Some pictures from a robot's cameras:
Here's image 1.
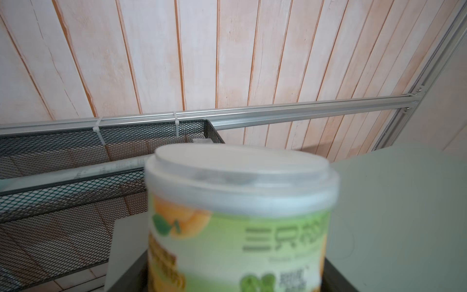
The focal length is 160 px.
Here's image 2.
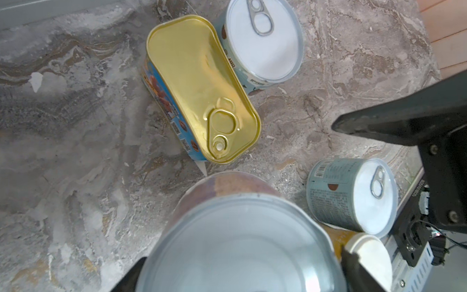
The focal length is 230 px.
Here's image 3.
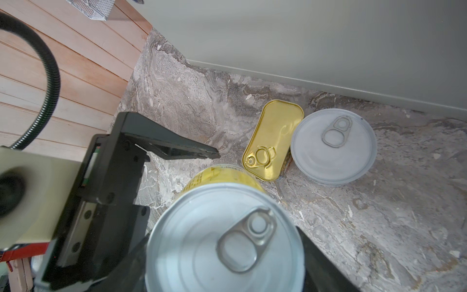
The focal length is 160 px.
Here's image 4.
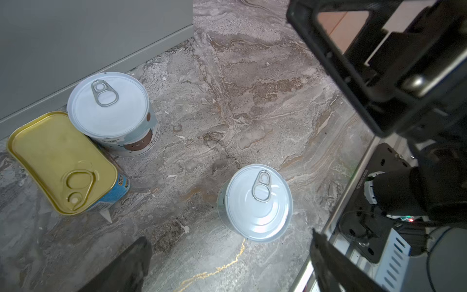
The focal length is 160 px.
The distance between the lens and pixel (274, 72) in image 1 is 35 cm.
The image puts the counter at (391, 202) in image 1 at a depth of 20 cm.
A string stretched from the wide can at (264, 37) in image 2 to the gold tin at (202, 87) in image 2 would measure 6 cm.
